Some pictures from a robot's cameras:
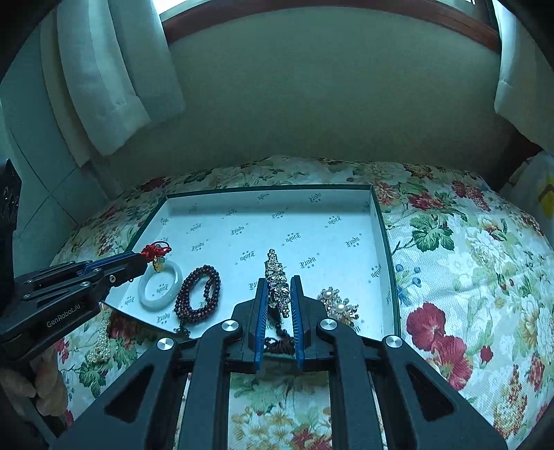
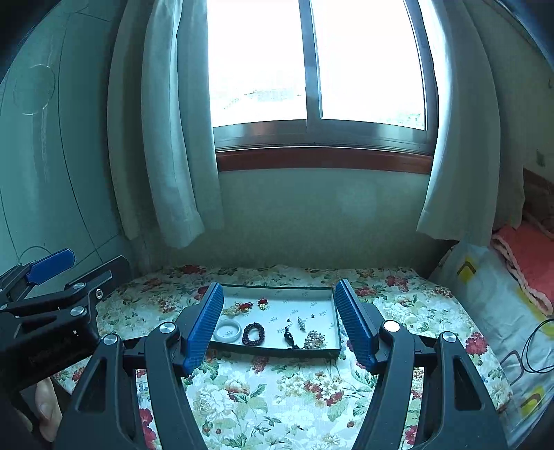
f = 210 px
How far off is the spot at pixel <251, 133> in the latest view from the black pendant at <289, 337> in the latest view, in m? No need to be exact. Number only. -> 0.73
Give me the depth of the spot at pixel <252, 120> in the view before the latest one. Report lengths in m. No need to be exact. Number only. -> 0.43
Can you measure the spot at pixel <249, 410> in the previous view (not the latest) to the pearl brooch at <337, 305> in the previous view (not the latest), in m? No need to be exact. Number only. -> 0.12
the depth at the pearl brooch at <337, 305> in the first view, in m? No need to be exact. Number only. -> 0.18
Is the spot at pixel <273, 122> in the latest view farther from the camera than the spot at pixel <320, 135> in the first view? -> yep
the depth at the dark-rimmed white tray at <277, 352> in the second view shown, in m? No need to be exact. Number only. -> 0.39
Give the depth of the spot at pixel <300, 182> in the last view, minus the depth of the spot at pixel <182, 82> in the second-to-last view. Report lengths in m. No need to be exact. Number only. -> 0.33
